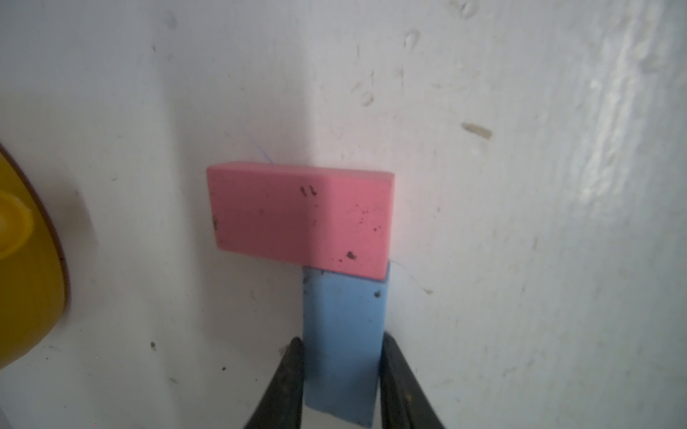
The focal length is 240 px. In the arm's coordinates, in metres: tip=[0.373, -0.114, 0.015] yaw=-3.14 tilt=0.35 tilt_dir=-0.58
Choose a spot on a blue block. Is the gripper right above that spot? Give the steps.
Blue block: pixel (343, 305)
Going straight down, the gripper lands at: (342, 346)
Gap right in the image ≈ 0.003 m
Gap up in the image ≈ 0.025 m
Image right, in the arm's axes = (cos(yaw), sin(yaw)) = (cos(-3.14), sin(-3.14)) = (-1.000, -0.002)
Image up, in the arm's axes = (-sin(yaw), cos(yaw)) = (0.002, -1.000)
Move = gap right * image right + gap up * image up = 0.003 * (-1.000, -0.002) + 0.025 * (0.002, -1.000) = (-0.003, -0.025) m
Target = tip + move = (0.373, -0.114) + (-0.003, -0.025) = (0.370, -0.139) m
Distance to move = sqrt((-0.003)^2 + (-0.025)^2) = 0.025 m
Lined up (within 0.02 m)? 0.025 >= 0.02, so no
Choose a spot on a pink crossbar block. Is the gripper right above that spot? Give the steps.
Pink crossbar block: pixel (301, 217)
Going straight down, the gripper lands at: (342, 346)
Gap right in the image ≈ -0.010 m
Gap up in the image ≈ 0.052 m
Image right, in the arm's axes = (cos(yaw), sin(yaw)) = (cos(-3.14), sin(-3.14)) = (-1.000, -0.002)
Image up, in the arm's axes = (-sin(yaw), cos(yaw)) = (0.002, -1.000)
Move = gap right * image right + gap up * image up = -0.010 * (-1.000, -0.002) + 0.052 * (0.002, -1.000) = (0.010, -0.052) m
Target = tip + move = (0.373, -0.114) + (0.010, -0.052) = (0.383, -0.166) m
Distance to move = sqrt(0.010^2 + (-0.052)^2) = 0.053 m
Lined up (within 0.02 m)? 0.053 >= 0.02, so no
